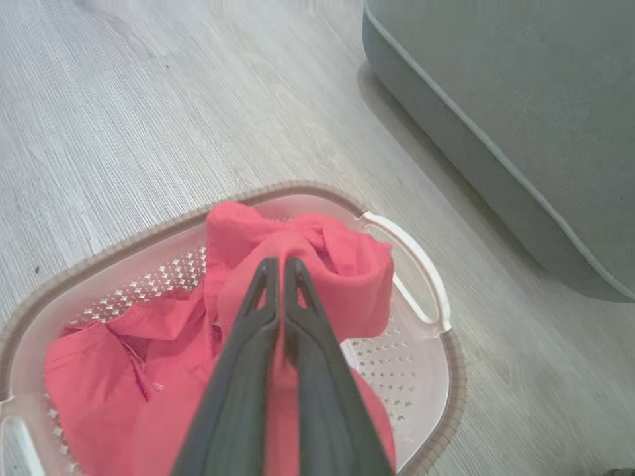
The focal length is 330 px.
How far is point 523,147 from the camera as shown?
41.0 cm

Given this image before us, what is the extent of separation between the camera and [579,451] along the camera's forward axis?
0.45m

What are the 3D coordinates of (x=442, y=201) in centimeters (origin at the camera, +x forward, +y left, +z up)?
(54.6, -20.5, 6.1)

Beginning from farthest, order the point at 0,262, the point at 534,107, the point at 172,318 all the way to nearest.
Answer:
the point at 534,107, the point at 0,262, the point at 172,318

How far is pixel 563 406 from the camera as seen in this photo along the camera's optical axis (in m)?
0.47

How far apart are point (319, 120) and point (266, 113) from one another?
0.09 m

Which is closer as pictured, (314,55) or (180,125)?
(180,125)

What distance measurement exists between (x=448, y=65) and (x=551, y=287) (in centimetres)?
38.8

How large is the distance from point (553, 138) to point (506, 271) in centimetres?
22.5

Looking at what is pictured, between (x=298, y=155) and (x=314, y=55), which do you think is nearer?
(x=298, y=155)

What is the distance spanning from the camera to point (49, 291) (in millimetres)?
196

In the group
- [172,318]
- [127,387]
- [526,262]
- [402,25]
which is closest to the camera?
[127,387]

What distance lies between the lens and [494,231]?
554 mm

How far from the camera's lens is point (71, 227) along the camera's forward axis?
14.10 inches

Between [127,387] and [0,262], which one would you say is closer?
[127,387]

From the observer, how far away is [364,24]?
1.684 ft

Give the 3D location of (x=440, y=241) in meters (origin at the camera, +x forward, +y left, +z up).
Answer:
(0.513, -0.187, -0.005)

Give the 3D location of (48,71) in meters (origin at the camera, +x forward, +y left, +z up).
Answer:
(0.423, 0.395, 0.246)

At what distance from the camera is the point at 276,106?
52.2cm

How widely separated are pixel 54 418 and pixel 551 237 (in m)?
0.56

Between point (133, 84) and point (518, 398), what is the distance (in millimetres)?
709

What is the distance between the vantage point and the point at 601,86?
1.073 feet

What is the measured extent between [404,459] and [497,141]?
38.5 cm
